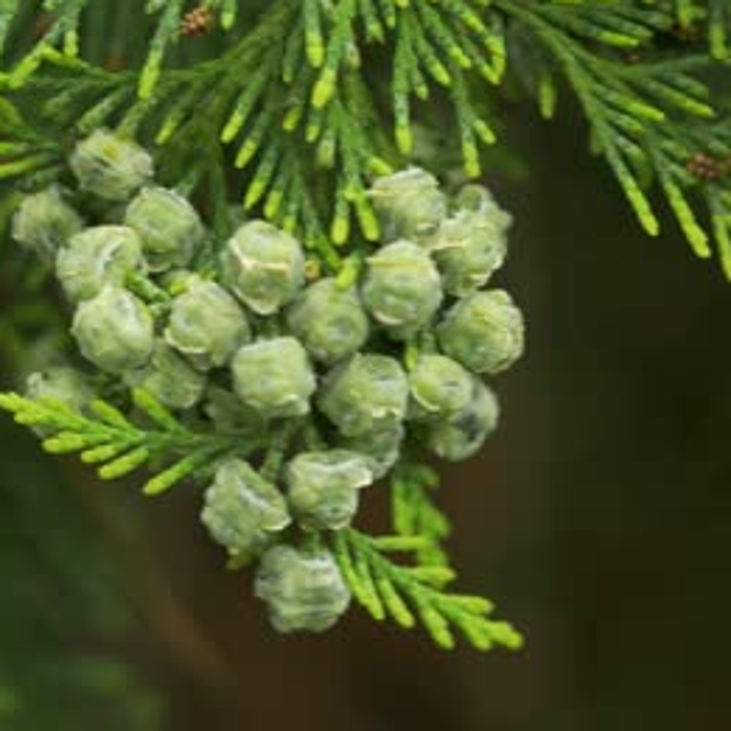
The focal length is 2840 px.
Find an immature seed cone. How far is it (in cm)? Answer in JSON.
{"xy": [471, 245], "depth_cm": 32.2}
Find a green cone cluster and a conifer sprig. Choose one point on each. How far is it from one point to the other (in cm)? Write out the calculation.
Green cone cluster: pixel (284, 345), depth ≈ 31.3 cm
Conifer sprig: pixel (130, 438), depth ≈ 32.4 cm
Offset across the image ≈ 2.0 cm
Depth offset = 32.4 - 31.3 = 1.1 cm
Straight-line distance = sqrt(offset across the image^2 + depth offset^2) = sqrt(2.0^2 + 1.1^2) = 2.3 cm
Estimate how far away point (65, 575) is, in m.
0.529
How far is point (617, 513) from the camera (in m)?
0.623
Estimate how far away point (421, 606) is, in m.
0.329
